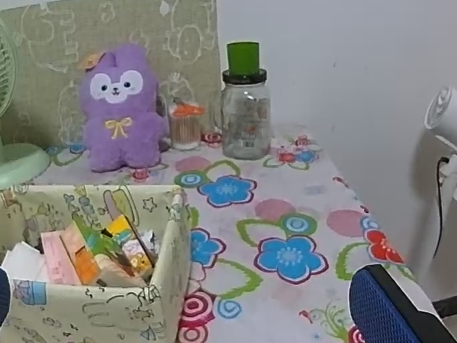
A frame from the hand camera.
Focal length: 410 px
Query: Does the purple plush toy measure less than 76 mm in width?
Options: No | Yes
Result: No
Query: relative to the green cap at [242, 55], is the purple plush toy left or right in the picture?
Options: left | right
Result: left
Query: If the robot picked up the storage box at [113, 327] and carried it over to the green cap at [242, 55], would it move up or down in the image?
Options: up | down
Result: up
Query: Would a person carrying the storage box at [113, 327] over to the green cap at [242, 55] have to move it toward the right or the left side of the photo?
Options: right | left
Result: right
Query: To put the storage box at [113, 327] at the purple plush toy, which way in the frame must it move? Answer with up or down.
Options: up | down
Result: up
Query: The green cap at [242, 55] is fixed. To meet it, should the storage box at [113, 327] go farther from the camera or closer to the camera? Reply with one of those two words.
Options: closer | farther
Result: farther
